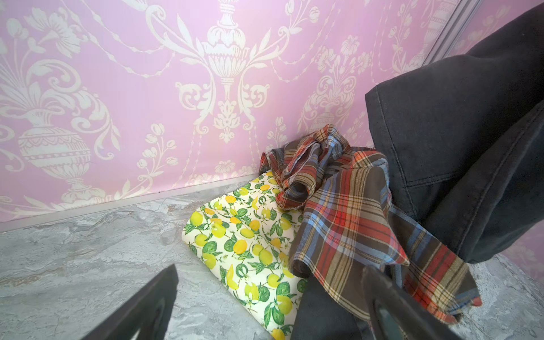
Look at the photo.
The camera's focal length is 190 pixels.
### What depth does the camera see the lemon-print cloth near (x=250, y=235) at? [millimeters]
~332 millimeters

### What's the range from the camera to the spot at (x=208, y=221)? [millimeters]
~331 millimeters

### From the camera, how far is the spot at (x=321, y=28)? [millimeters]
~378 millimeters

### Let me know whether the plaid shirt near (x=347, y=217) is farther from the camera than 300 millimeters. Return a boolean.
false

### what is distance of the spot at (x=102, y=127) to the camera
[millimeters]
~322 millimeters

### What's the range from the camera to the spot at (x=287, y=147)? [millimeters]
~503 millimeters

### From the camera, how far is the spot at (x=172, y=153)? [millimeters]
~402 millimeters

